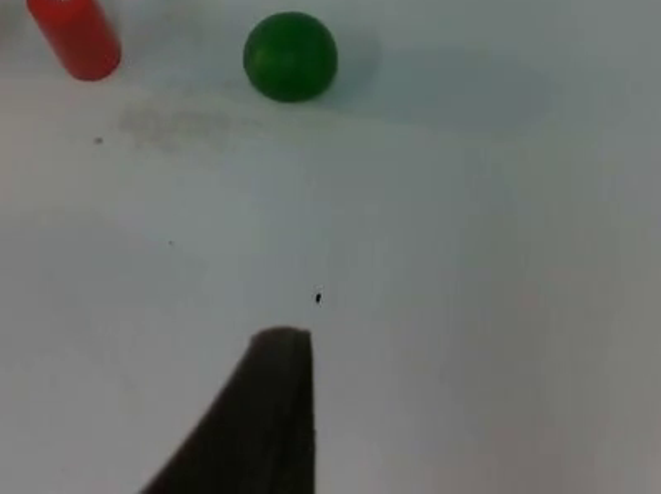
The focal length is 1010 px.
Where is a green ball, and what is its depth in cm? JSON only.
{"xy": [288, 52], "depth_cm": 46.3}
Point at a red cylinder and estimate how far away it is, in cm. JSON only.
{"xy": [64, 7], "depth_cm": 44.9}
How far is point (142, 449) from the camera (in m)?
0.425
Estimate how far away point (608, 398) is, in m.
0.431
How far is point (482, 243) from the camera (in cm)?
46.2
